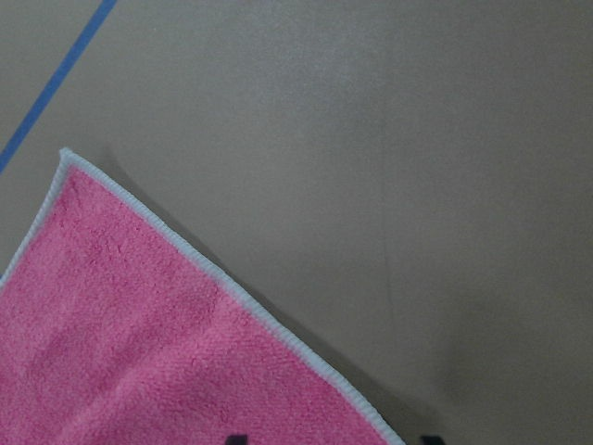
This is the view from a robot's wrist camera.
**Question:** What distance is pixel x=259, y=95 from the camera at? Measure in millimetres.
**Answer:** 215

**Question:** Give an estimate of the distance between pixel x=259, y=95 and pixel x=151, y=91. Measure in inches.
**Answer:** 2.7

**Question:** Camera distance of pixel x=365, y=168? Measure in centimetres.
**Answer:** 19.2

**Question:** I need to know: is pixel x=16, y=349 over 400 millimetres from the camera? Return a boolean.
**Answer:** False

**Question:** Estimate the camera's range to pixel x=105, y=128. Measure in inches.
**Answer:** 9.8

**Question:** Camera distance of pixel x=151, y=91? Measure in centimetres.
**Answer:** 23.9

